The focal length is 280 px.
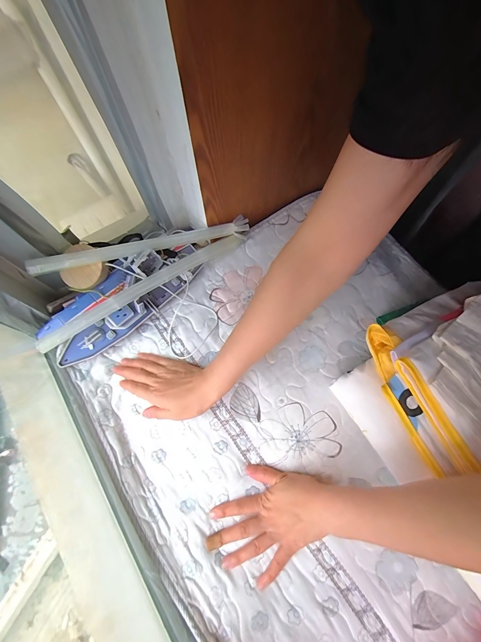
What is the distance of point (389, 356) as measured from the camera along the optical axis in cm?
33.1

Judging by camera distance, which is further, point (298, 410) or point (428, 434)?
point (298, 410)

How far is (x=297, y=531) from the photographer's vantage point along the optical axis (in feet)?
1.171

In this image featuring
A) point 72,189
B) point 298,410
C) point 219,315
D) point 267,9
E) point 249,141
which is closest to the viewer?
point 267,9

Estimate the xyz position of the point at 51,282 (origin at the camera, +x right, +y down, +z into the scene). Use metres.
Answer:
(-0.307, -0.063, 0.454)

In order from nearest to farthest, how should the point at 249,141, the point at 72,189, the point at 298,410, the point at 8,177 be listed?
the point at 249,141 → the point at 298,410 → the point at 8,177 → the point at 72,189

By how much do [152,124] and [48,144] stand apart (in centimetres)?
110.0

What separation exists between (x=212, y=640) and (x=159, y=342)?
371 millimetres

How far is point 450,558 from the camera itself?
234mm

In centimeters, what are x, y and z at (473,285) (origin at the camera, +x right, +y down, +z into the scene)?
(35.2, -5.4, 42.0)

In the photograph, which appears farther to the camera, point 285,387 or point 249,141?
point 285,387

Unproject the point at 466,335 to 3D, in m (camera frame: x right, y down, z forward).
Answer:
(0.256, 0.016, 0.315)

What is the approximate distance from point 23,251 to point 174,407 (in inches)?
11.65

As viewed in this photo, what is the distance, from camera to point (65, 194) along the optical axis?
126.4cm

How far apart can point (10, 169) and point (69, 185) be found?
0.727 feet

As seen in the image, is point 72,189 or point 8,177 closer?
point 8,177

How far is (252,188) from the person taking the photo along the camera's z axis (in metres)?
0.457

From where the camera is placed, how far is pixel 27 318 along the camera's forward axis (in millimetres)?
409

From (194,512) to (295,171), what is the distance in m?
0.548

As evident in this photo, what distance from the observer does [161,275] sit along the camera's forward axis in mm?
432

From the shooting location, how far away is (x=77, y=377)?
425 millimetres

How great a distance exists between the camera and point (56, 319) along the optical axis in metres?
0.420

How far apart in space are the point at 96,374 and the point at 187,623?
0.336 m
